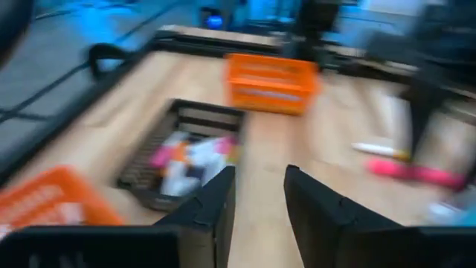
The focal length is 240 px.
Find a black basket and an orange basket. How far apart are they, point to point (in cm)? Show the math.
Black basket: at (207, 120), depth ≈ 33.8 cm
Orange basket: at (290, 88), depth ≈ 37.6 cm
Difference across the image ≈ 13.5 cm
Depth difference = 37.6 - 33.8 = 3.8 cm
Straight-line distance = sqrt(difference across the image^2 + depth difference^2) = sqrt(13.5^2 + 3.8^2) = 14.0 cm
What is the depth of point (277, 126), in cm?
38.5
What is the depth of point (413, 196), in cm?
29.8
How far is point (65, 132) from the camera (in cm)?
34.1
